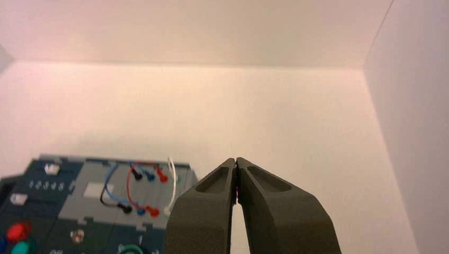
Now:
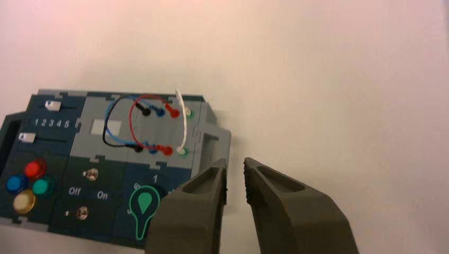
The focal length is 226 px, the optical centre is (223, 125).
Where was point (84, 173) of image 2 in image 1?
[71, 233]
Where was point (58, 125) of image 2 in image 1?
[52, 187]
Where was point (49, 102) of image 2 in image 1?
[49, 166]
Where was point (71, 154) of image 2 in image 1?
[59, 216]
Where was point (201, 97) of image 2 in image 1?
[188, 165]
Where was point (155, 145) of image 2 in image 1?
[144, 206]
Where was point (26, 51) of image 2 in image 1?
[31, 120]
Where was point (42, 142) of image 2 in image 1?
[32, 203]
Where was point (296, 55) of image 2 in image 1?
[268, 133]
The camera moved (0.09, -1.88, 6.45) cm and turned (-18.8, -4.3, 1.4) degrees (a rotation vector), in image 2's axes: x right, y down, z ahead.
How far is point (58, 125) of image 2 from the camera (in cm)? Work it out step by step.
Same point in image 1: (52, 187)
Lens distortion: small
Corrected for the turn = (52, 187) rotated by (18.8, 4.3, -1.4) degrees = (83, 114)
Parallax in x = 83 - 58 = 25 px
Pixels from centre = 83 - 223 = -140 px
Depth = (focal length * move right - pixels from centre * move ahead) / parallax = (226 * 0.09 - (-140) * 6.45) / 25 = (20.34 - (-903)) / 25 = 923.34 / 25 = 36.9 cm
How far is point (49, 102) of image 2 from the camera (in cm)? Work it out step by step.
Same point in image 1: (49, 166)
Lens distortion: small
Corrected for the turn = (49, 166) rotated by (18.8, 4.3, -1.4) degrees = (76, 95)
Parallax in x = 76 - 49 = 27 px
Pixels from centre = 76 - 223 = -147 px
Depth = (focal length * move right - pixels from centre * move ahead) / parallax = (226 * 0.09 - (-147) * 6.45) / 27 = (20.34 - (-948.15)) / 27 = 968.49 / 27 = 35.9 cm
